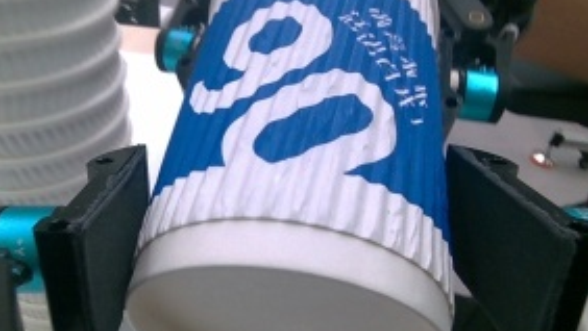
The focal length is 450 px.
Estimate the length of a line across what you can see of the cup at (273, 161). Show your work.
Physical span: about 5.6 cm
Endpoints: (165, 161), (443, 161)
Apparent span = 443 - 165 = 278 px
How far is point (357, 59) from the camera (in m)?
0.09
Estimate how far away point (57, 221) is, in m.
0.07
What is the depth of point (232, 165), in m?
0.08
